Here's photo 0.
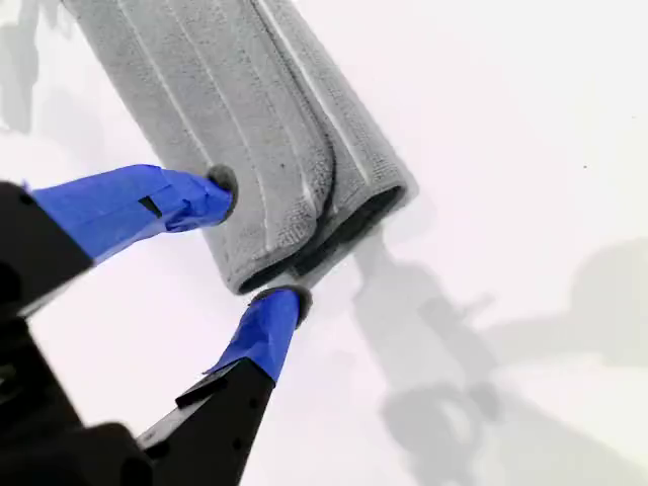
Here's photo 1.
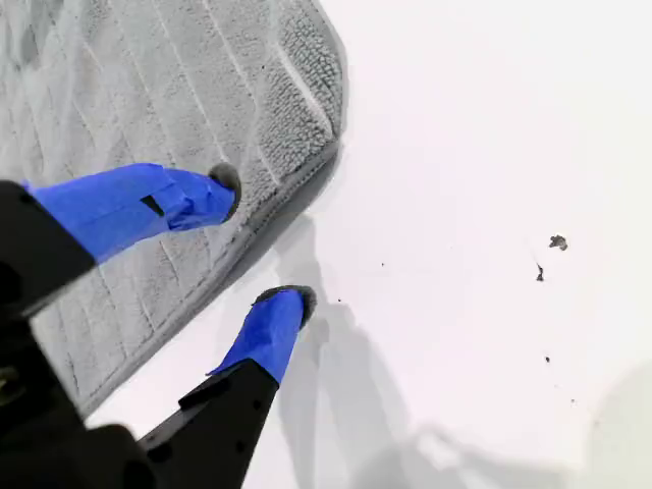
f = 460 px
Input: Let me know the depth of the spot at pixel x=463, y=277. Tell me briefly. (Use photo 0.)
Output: The spot at pixel x=463, y=277 sits 0.167 meters from the camera.
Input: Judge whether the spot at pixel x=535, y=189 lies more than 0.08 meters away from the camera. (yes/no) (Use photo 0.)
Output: Yes.
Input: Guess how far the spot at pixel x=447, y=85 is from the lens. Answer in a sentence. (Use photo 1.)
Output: The photo places the spot at pixel x=447, y=85 at a depth of 0.134 meters.
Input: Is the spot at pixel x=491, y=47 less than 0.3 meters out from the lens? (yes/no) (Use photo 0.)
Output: Yes.
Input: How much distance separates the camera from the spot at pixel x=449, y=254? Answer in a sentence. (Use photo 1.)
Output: The spot at pixel x=449, y=254 appears at a camera distance of 0.133 meters.
